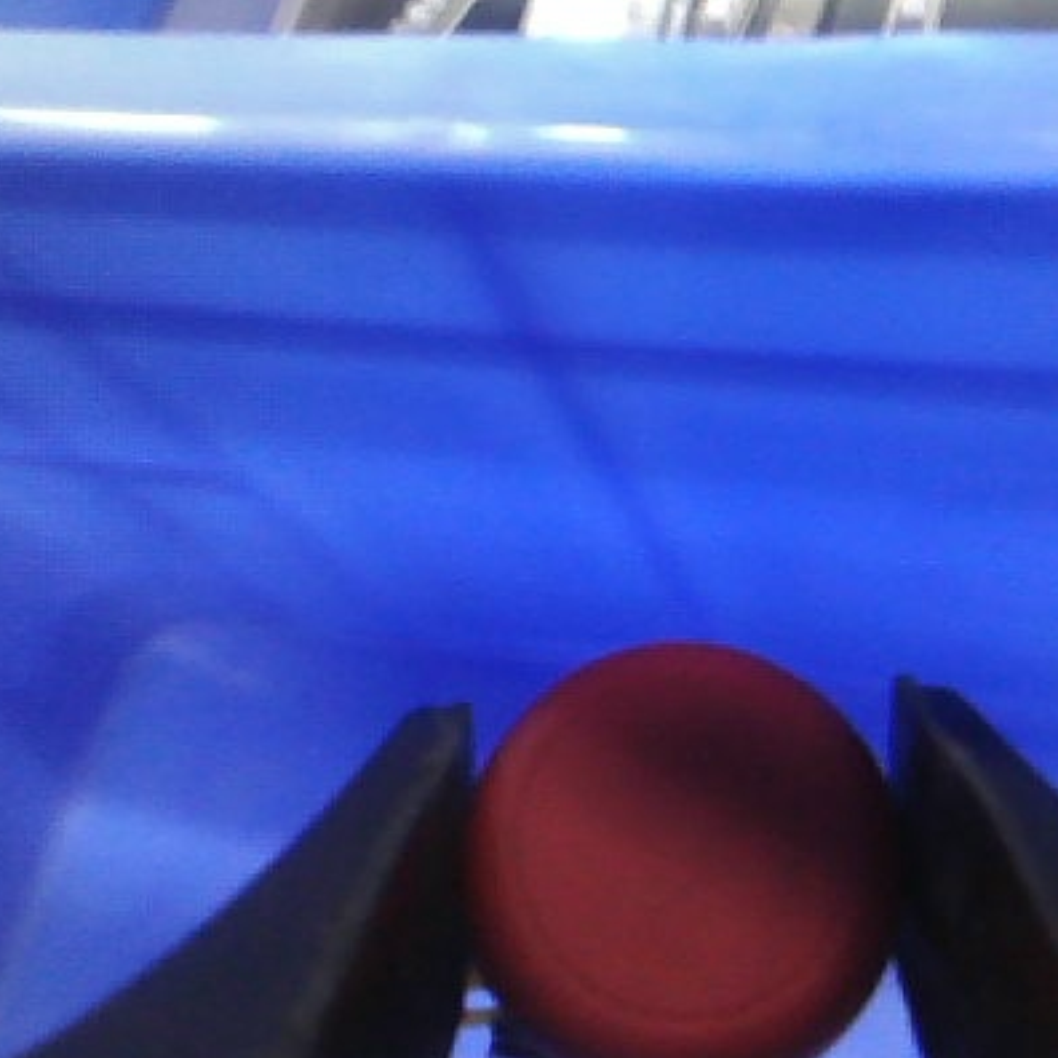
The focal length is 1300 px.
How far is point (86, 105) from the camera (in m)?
0.115
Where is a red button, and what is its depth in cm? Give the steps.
Pixel: (685, 834)
Edges: (471, 869), (896, 869)
Apparent size = 896 - 471 = 425 px
Actual size: about 3.4 cm
Distance = focal length * actual size / apparent size = 1300 * 3.4 / 425 = 10.4 cm
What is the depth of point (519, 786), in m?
0.106
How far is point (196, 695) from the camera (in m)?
0.258
